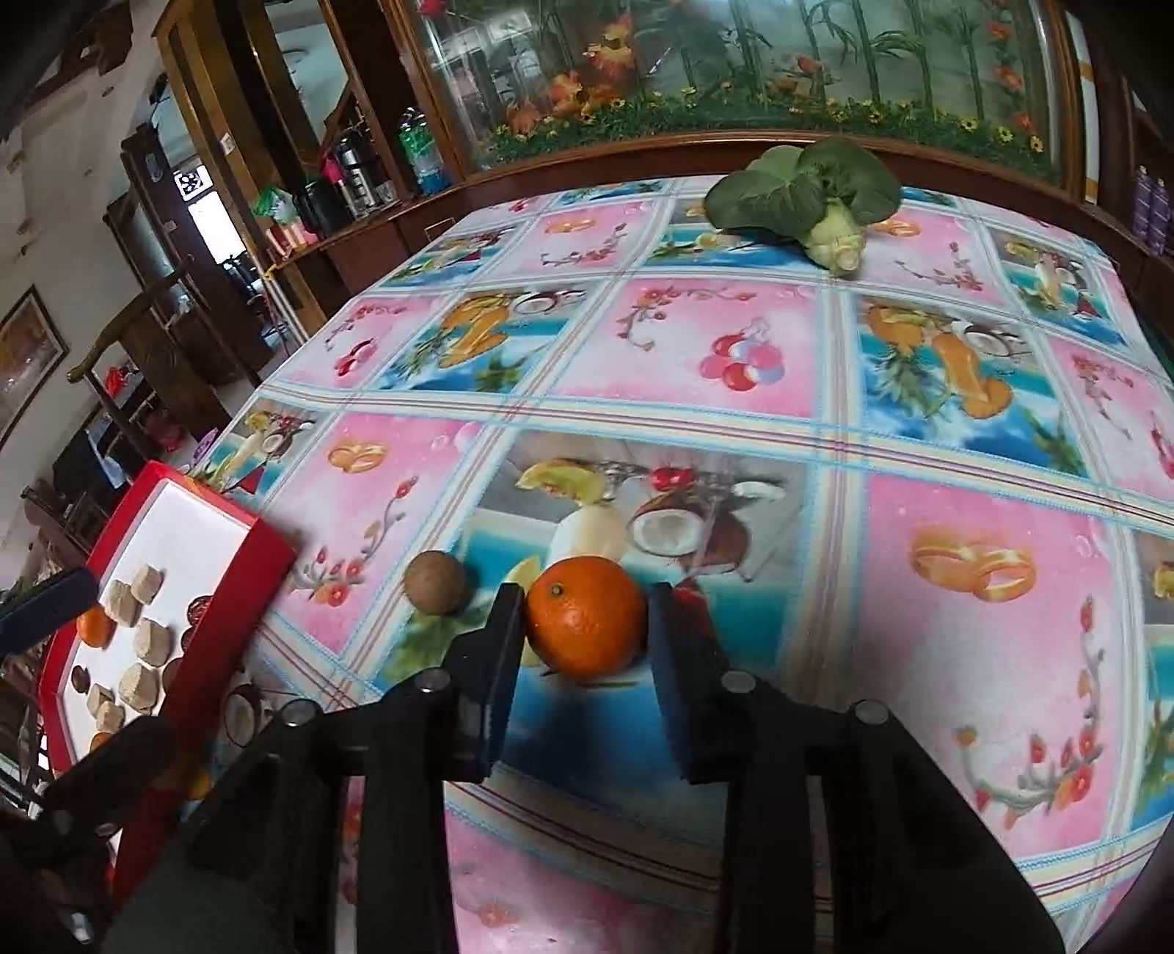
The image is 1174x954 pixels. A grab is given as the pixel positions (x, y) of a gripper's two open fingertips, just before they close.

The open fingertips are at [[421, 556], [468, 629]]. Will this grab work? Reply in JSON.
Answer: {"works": true}

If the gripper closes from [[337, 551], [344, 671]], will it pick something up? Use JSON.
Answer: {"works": false, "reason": "misses"}

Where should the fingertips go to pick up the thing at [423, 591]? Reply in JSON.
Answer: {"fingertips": [[425, 533], [463, 665]]}

